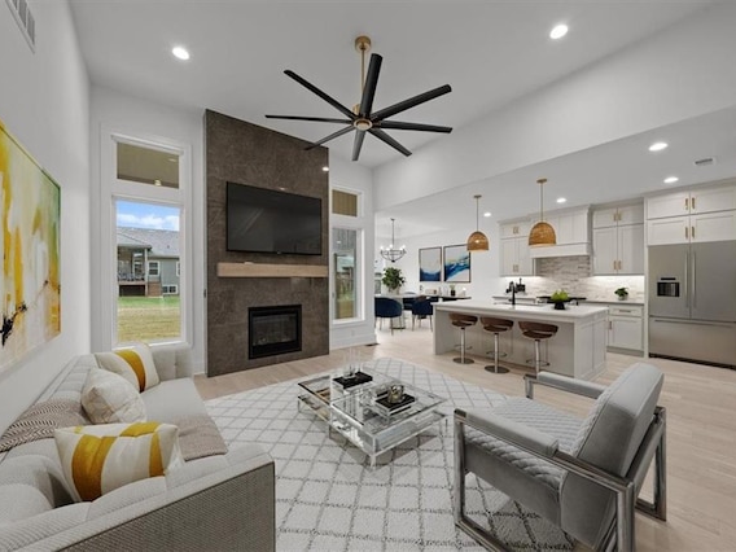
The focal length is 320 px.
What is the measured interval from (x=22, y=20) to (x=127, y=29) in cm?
157

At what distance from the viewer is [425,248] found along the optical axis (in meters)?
9.84

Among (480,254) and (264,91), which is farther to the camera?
(480,254)

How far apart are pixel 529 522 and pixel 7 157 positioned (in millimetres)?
2850

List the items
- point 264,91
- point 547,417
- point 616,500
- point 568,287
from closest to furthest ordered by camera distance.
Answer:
1. point 616,500
2. point 547,417
3. point 264,91
4. point 568,287

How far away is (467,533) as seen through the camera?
1541 millimetres

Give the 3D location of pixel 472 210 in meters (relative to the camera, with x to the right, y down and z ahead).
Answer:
(2.05, -1.28, 6.15)

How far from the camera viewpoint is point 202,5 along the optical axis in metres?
2.53

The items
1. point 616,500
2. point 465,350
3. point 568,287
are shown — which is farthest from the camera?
point 568,287

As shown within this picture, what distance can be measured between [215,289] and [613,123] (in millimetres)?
4704

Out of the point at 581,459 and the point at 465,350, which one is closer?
the point at 581,459

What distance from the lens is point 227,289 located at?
169 inches

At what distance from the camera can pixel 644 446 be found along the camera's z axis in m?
1.24

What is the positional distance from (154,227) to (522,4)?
4.43 meters

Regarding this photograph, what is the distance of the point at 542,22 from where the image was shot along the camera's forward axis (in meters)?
2.53

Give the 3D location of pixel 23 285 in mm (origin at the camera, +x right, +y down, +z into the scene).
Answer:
(-1512, 43, 1476)

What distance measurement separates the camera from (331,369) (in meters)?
4.37

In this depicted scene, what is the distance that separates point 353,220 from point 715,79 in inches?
179

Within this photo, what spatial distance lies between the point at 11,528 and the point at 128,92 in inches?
176

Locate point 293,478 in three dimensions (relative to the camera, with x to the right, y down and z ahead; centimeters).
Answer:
(-46, 127, 202)

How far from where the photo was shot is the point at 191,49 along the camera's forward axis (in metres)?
3.03

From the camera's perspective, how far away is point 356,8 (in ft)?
8.18

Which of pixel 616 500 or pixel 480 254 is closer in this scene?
pixel 616 500
